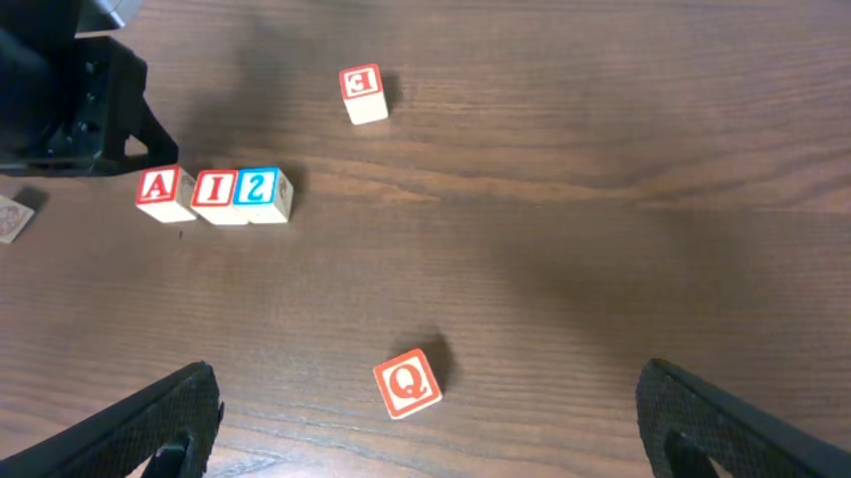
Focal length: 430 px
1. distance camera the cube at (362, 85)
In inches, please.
12.8
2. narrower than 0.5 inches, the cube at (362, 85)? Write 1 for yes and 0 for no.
0
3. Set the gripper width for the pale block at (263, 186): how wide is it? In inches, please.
1.5
